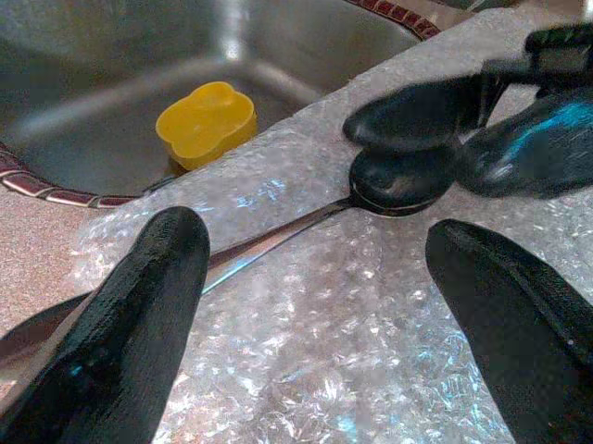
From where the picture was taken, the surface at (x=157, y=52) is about 47 cm away.
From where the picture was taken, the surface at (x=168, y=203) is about 14 cm away.
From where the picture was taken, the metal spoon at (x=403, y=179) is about 16 cm away.
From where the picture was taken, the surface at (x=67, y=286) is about 14 cm away.
